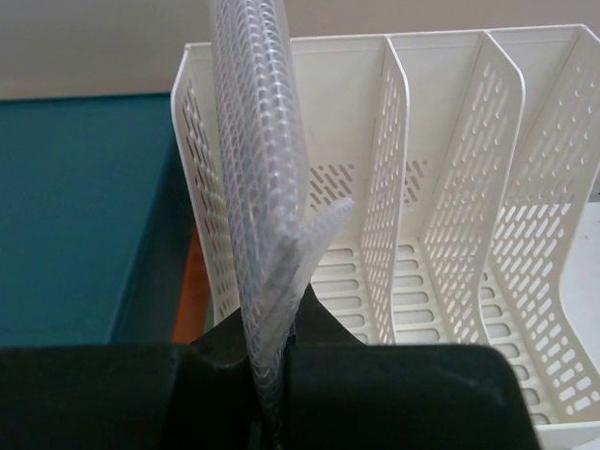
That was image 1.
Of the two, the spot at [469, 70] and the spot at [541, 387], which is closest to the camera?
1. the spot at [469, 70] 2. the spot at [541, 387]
1
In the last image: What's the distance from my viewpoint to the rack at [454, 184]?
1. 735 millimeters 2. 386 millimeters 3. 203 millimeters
2
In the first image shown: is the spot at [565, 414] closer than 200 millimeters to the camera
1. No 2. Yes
1
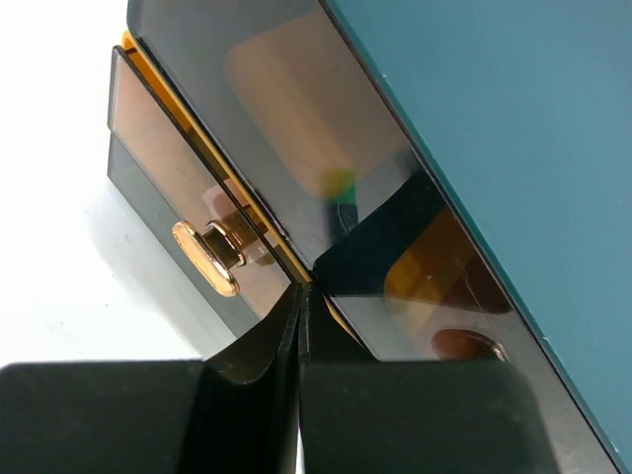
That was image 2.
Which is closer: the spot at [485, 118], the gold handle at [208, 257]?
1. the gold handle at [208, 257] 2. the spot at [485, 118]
2
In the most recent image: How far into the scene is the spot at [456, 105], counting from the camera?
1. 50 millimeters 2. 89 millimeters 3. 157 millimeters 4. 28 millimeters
2
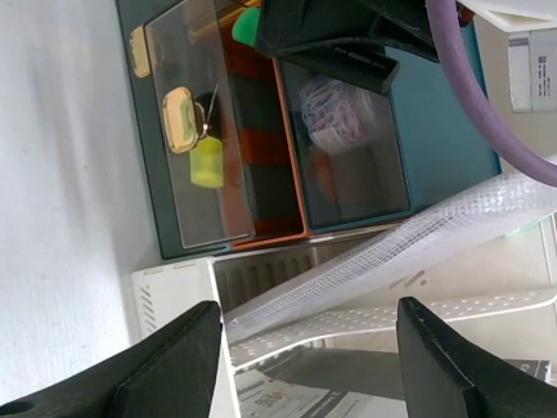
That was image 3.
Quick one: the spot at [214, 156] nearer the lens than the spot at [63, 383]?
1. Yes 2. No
2
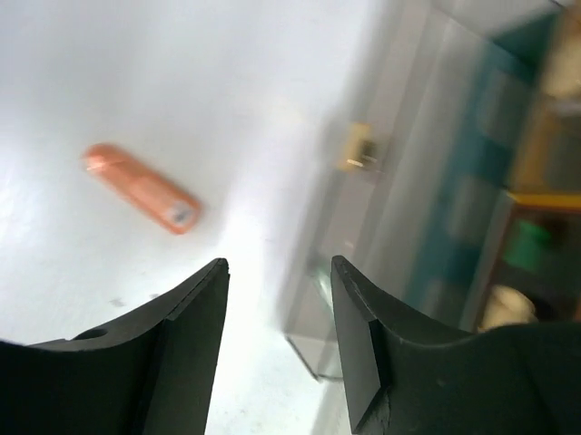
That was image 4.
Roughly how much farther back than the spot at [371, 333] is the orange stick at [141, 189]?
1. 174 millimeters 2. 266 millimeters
1
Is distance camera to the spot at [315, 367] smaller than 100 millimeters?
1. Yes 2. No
2
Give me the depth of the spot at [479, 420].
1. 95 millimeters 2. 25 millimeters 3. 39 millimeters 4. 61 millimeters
3
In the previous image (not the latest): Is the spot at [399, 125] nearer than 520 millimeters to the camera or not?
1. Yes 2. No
1
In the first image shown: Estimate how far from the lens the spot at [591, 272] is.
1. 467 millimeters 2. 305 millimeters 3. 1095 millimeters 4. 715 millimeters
1
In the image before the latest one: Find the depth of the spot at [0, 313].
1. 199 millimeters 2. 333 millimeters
2
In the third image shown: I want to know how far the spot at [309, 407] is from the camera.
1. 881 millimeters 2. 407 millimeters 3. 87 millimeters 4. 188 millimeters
2
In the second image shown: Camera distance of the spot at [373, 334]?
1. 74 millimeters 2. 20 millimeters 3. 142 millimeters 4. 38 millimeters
3
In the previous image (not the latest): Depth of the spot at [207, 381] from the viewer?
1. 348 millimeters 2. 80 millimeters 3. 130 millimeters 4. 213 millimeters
3
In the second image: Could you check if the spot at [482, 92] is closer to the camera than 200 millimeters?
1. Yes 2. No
1
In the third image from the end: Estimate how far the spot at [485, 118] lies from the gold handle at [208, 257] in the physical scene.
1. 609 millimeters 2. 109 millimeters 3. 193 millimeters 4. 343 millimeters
2
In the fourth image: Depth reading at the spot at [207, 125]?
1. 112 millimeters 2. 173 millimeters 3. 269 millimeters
3
